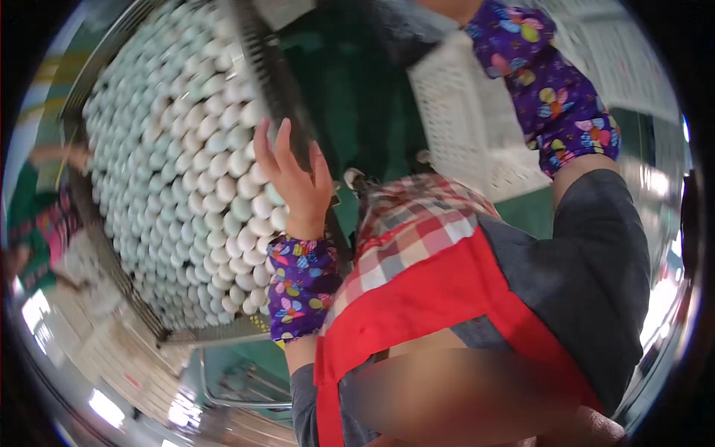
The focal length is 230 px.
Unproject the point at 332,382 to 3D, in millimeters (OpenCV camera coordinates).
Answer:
(-21, 173, 213)

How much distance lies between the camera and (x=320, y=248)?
0.323 metres

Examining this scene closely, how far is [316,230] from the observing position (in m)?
0.315

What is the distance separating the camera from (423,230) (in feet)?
0.795

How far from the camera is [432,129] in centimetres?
50.8

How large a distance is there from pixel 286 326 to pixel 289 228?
0.152 m

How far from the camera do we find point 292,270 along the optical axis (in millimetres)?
311

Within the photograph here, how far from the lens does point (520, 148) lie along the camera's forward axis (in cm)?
49.9

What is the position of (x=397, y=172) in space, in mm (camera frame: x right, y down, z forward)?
(246, -291, 1170)

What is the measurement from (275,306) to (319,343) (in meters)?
0.110

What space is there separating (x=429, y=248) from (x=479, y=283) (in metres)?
0.069

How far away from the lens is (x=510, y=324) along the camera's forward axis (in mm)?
125

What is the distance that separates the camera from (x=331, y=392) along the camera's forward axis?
20.5cm

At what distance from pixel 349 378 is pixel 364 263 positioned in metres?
0.137

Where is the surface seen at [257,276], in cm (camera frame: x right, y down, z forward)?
(-24.0, 12.4, 54.4)

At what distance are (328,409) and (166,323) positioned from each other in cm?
81.1

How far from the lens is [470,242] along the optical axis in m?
0.193

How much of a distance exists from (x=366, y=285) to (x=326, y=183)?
0.129 meters
